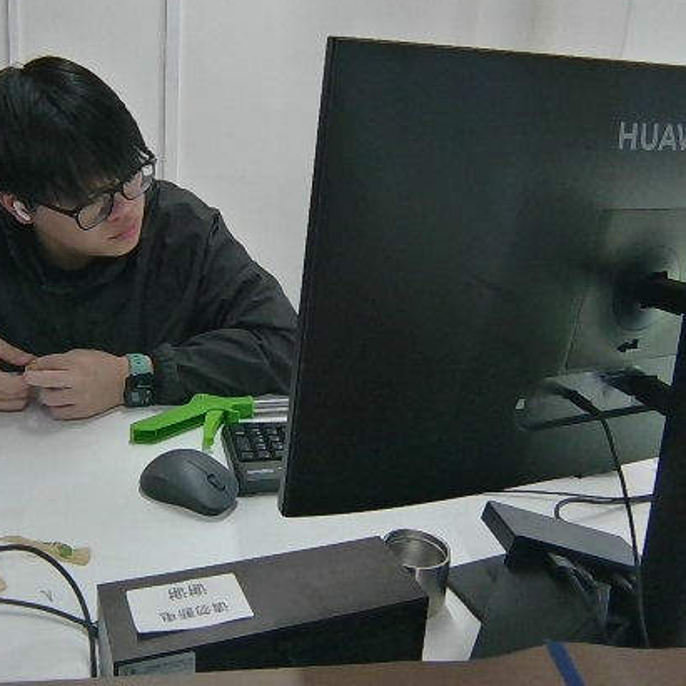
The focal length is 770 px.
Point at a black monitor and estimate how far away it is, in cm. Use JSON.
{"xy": [503, 194], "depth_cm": 49.6}
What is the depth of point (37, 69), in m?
0.883
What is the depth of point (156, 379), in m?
0.982
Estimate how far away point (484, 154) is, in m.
0.483
